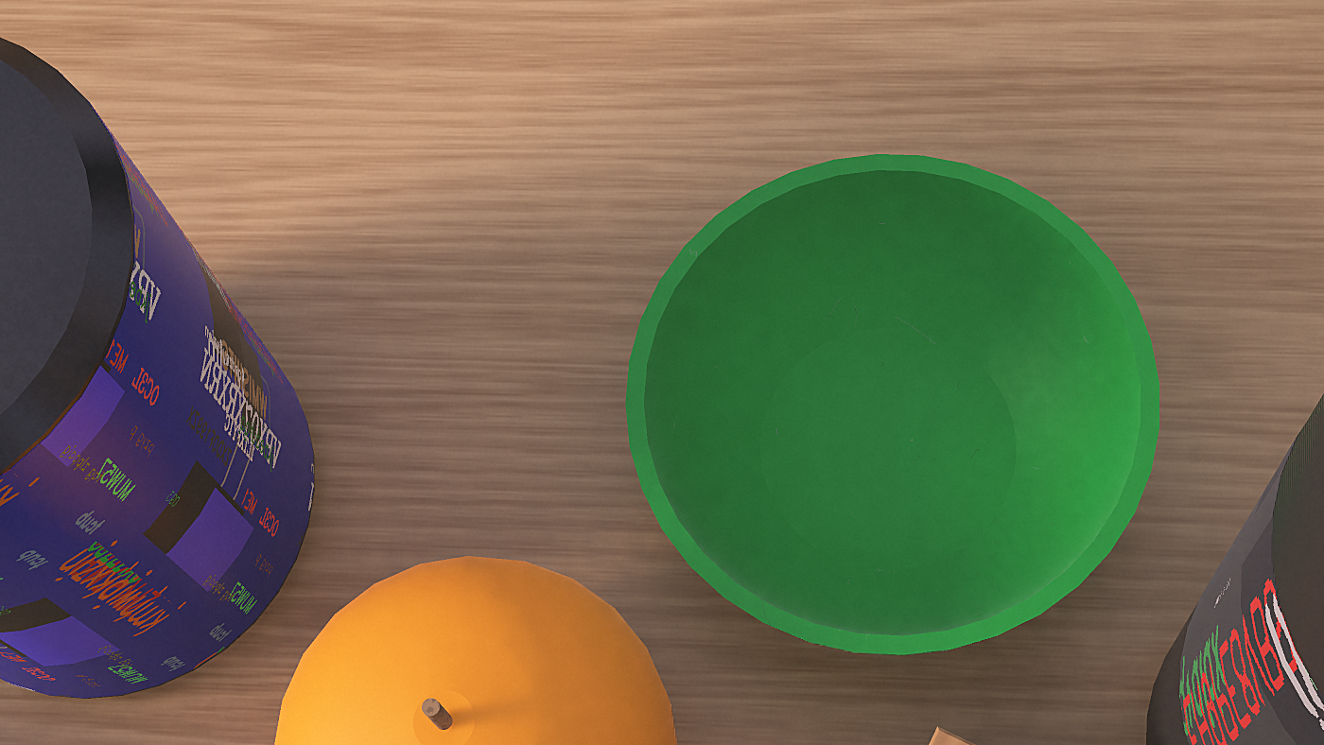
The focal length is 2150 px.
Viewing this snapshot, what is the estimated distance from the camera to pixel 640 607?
369mm

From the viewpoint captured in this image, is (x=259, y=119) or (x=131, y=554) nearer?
(x=131, y=554)

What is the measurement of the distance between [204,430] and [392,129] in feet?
0.343

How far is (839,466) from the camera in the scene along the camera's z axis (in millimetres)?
370

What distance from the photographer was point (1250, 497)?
1.201ft

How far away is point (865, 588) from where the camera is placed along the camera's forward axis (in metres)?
0.359

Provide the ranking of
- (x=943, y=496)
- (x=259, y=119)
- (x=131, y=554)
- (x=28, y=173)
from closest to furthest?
(x=28, y=173) < (x=131, y=554) < (x=943, y=496) < (x=259, y=119)

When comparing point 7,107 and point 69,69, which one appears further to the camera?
point 69,69

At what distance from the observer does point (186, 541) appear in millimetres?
327

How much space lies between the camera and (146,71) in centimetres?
41.4

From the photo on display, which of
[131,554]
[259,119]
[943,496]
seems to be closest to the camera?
[131,554]

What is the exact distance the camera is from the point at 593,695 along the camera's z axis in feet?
1.025

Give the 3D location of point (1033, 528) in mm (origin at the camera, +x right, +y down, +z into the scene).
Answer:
(62, 26, 358)

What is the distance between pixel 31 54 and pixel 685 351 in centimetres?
12.1

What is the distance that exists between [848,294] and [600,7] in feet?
0.259

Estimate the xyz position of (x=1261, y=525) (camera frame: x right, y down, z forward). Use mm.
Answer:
(72, 18, 256)

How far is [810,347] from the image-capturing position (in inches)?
14.87

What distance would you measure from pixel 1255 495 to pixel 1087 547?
0.048m

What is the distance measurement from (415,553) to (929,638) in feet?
0.314

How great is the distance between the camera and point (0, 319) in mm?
276

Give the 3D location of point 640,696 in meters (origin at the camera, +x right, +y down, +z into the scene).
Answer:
(-0.003, 0.048, 0.320)

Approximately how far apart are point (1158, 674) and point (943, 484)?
1.87 inches
